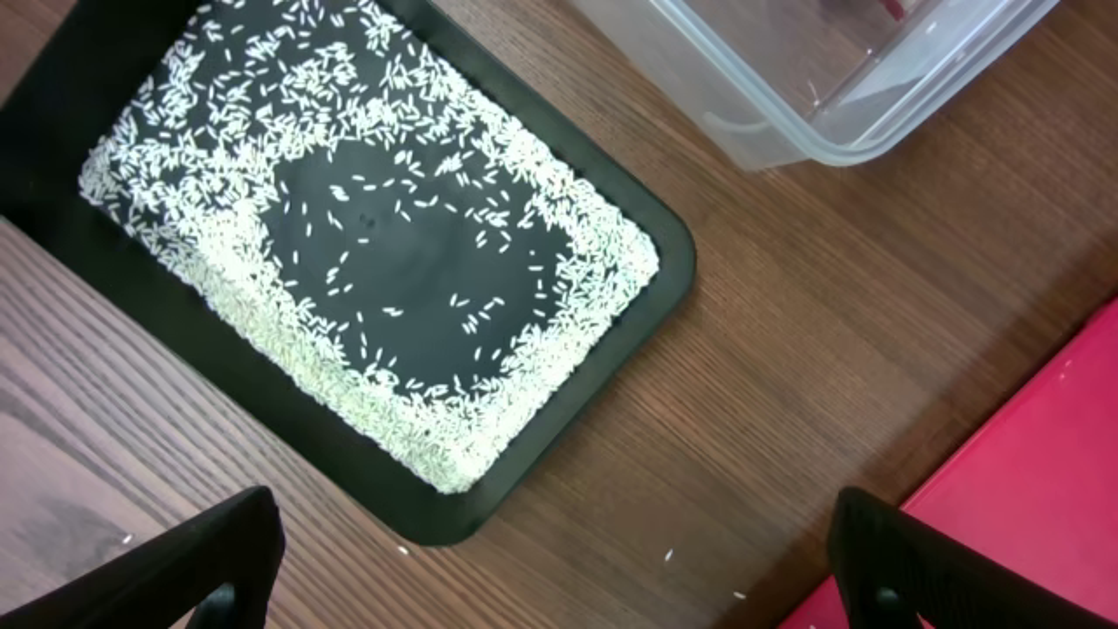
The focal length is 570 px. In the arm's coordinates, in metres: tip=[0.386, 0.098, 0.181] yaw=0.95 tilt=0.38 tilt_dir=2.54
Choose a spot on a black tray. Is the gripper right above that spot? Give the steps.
Black tray: at (102, 53)
Going straight down, the gripper lands at: (561, 355)
Error right in the picture ≈ -0.209 m
Error up in the picture ≈ 0.139 m
Picture right, in the arm's axes = (cos(yaw), sin(yaw)) = (cos(0.95), sin(0.95)) = (0.582, 0.813)
Picture up, in the arm's axes = (-sin(yaw), cos(yaw)) = (-0.813, 0.582)
Move = error right × picture right + error up × picture up = -0.209 × (0.582, 0.813) + 0.139 × (-0.813, 0.582) = (-0.235, -0.089) m
Goal = tip + move = (0.386, 0.098) + (-0.235, -0.089) = (0.151, 0.009) m
Length of the move = √((-0.235)² + (-0.089)²) = 0.251 m
Lined up (within 0.02 m)? 0.251 ≥ 0.02, so no
